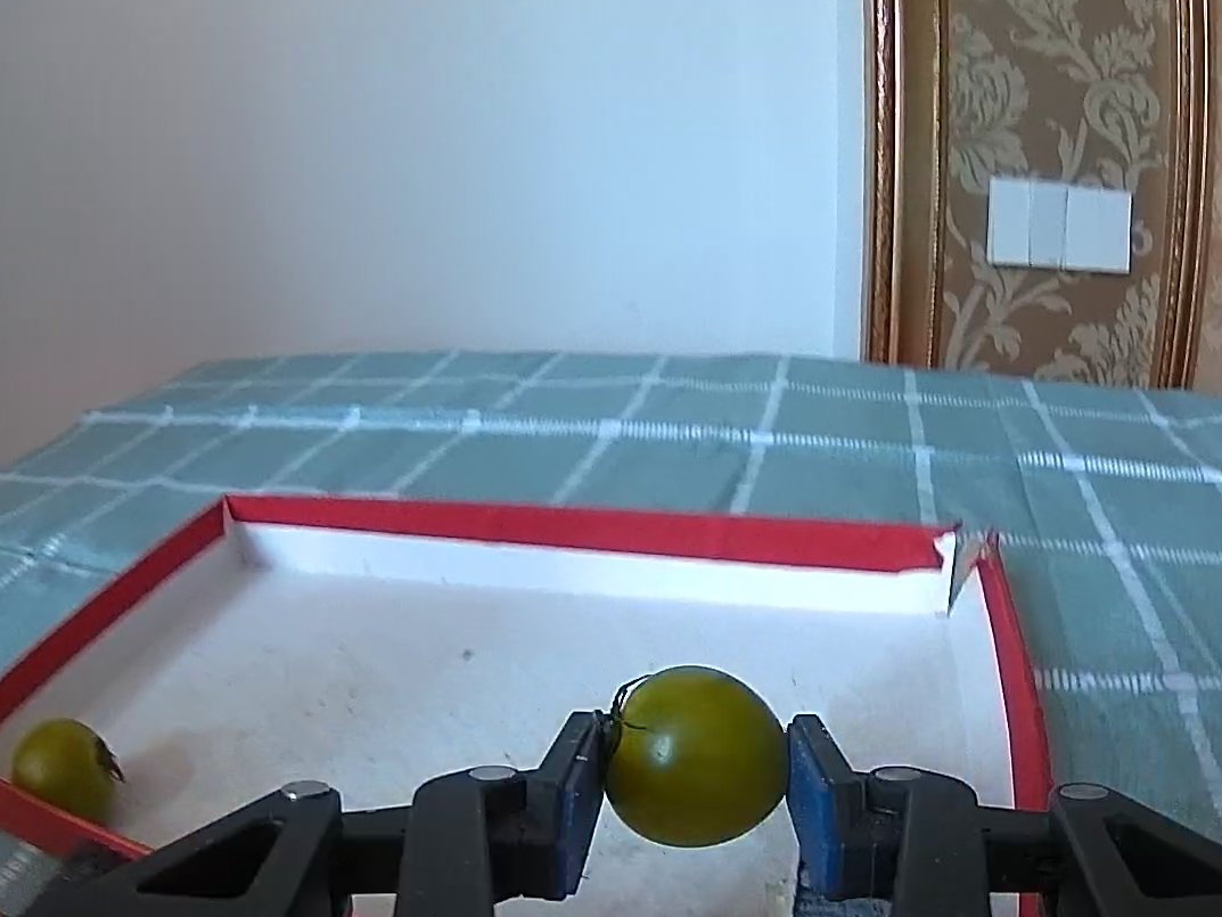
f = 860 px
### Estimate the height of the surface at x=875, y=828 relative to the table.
101 mm

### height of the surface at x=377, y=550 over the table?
16 mm

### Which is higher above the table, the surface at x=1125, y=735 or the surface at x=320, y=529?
the surface at x=320, y=529

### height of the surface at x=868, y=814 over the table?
101 mm

